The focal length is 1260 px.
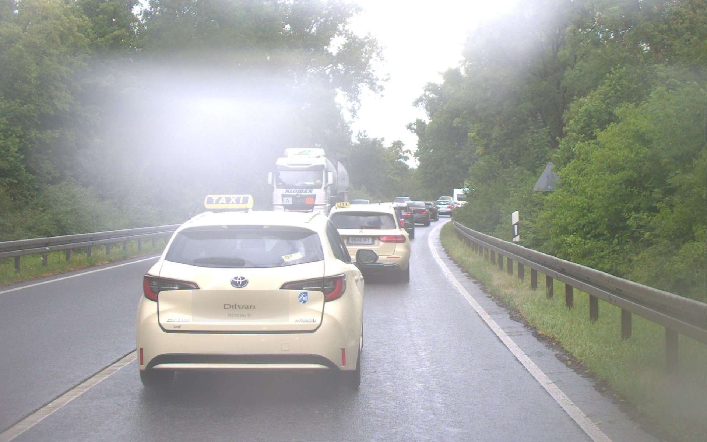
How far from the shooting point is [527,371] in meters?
11.5

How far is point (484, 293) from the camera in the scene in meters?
20.9

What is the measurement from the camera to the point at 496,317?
16.8 meters

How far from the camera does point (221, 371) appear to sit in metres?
9.07

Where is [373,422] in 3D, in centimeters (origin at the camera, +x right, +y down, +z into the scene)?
(16, 146, 902)

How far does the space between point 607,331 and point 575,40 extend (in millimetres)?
38002

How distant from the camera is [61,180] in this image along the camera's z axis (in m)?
41.0

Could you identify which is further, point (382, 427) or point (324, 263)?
point (324, 263)

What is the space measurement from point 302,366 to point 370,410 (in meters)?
0.68

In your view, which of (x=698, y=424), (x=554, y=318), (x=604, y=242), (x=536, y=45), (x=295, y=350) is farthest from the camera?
(x=536, y=45)

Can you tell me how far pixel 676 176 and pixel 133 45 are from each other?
2918cm

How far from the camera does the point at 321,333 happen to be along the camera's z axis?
29.6ft

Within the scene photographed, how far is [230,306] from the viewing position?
357 inches

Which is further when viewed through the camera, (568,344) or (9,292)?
(9,292)

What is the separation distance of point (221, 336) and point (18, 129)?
28055 millimetres

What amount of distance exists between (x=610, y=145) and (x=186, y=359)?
71.8 ft

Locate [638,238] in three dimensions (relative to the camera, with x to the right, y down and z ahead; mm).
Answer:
(5720, 441, 25104)

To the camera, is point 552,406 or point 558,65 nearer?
point 552,406

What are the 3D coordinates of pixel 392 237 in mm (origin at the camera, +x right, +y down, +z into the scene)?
(757, 373, 22951)

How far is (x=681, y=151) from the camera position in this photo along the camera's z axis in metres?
24.5

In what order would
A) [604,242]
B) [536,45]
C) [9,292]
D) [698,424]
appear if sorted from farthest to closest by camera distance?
[536,45] → [604,242] → [9,292] → [698,424]

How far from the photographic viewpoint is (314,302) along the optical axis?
9.08 m

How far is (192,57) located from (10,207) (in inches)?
1069
